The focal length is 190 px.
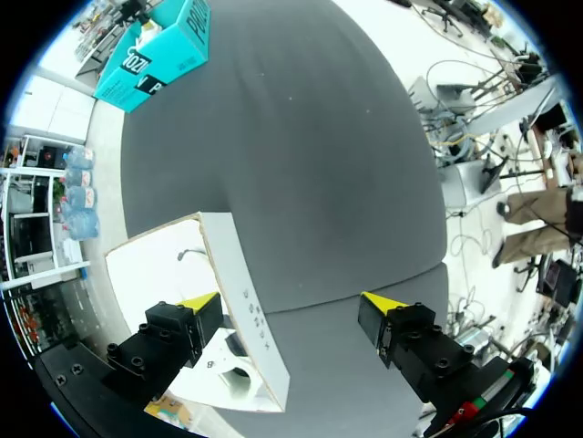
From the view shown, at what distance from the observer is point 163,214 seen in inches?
13.15

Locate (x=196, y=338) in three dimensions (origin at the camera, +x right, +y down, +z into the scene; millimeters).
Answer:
(-49, 58, 76)

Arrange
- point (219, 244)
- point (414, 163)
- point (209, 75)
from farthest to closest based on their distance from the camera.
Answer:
point (209, 75) > point (414, 163) > point (219, 244)

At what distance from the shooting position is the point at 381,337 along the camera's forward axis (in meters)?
0.081

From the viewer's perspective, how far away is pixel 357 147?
0.294 m

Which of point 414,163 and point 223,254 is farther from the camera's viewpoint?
point 414,163

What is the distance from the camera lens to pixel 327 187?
30.3 cm

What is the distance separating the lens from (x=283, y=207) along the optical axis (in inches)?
12.23

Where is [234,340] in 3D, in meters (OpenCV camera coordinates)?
(-0.087, 0.175, 0.242)

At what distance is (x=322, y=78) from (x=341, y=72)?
43mm

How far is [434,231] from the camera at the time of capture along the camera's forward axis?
0.288 meters

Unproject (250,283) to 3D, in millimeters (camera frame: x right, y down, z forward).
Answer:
(-72, 101, 313)

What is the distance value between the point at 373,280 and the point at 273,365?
23.9cm

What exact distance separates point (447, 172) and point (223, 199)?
1074 mm

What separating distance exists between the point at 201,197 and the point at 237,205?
2.94 inches

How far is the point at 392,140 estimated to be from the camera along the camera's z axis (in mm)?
287

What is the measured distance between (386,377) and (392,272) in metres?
0.288

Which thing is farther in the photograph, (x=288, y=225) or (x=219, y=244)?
(x=288, y=225)

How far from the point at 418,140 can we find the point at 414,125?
31 millimetres

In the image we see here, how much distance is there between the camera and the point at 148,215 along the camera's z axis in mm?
339

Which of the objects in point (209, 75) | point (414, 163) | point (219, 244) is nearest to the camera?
point (219, 244)

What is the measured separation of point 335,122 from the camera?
0.967 ft

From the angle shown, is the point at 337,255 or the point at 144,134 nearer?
the point at 337,255
